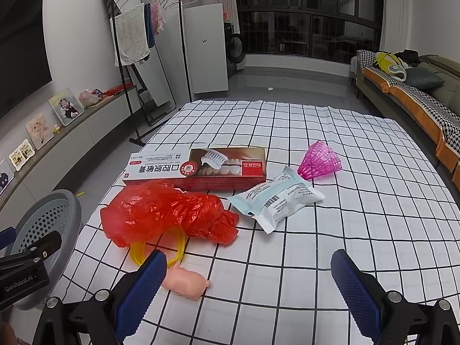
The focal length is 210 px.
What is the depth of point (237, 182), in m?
0.272
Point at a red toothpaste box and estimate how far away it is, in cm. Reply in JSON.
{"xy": [198, 169], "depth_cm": 26.6}
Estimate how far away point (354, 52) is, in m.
2.317
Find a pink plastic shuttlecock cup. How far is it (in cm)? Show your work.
Position in the image: (319, 161)
Endpoints: (310, 145), (323, 177)
Apparent size = sqrt((323 - 310)**2 + (177 - 145)**2) = 35 px
Actual size ~ 5.4 cm
Distance = focal length * actual size / apparent size = 210 * 5.4 / 35 = 32.4 cm
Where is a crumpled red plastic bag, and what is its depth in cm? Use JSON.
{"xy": [168, 212], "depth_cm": 19.3}
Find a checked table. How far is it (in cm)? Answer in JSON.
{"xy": [314, 306], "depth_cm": 18.1}
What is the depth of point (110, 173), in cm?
108.3
